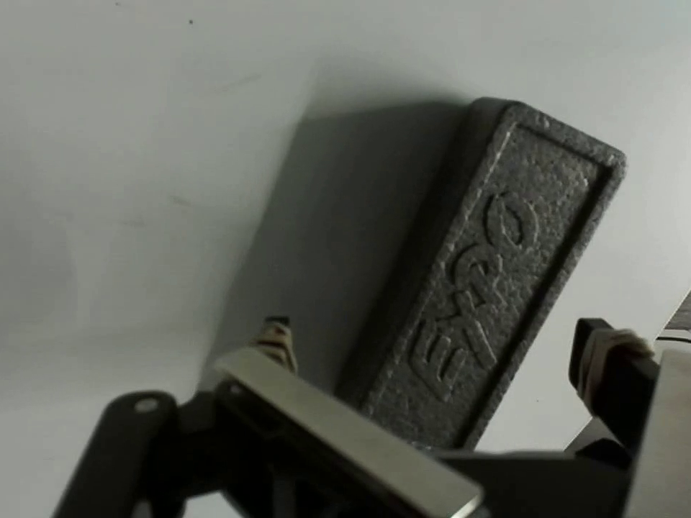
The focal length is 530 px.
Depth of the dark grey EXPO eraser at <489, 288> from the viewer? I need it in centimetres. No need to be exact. about 17 centimetres
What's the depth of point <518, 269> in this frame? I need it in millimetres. about 175 millimetres
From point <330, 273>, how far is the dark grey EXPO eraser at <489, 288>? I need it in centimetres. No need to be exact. about 6 centimetres
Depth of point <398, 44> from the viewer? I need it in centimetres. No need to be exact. about 18 centimetres
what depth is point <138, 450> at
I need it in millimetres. about 88 millimetres
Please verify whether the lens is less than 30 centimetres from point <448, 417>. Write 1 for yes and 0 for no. 1
